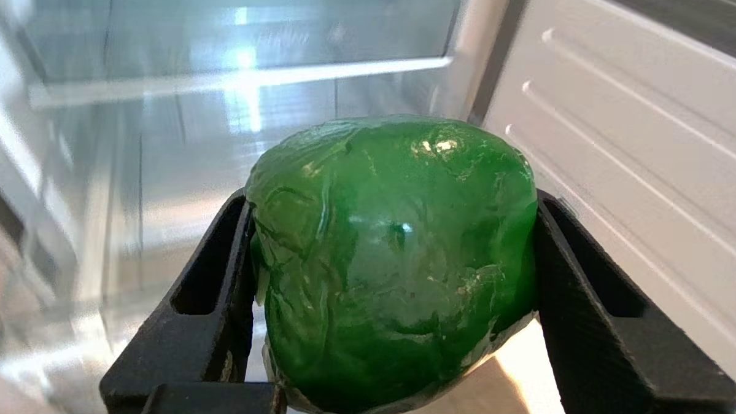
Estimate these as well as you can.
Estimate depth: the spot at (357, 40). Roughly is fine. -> roughly 52 centimetres
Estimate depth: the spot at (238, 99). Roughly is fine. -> roughly 50 centimetres
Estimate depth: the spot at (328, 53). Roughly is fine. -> roughly 51 centimetres
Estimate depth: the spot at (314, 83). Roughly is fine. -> roughly 54 centimetres
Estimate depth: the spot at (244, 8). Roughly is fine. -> roughly 43 centimetres
